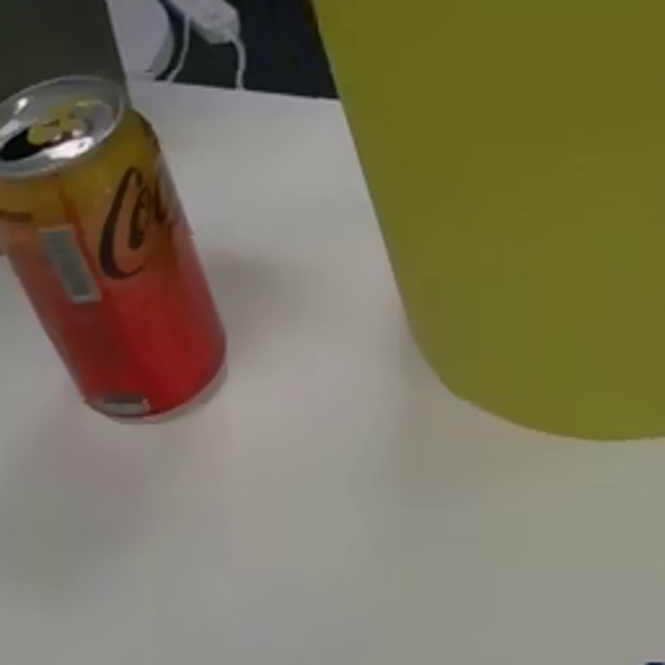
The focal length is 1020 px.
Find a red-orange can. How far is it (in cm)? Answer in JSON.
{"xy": [99, 252], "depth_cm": 33.8}
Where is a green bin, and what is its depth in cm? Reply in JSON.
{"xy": [604, 11], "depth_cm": 22.4}
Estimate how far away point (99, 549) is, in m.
0.372
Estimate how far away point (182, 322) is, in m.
0.379
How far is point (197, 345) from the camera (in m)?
0.391
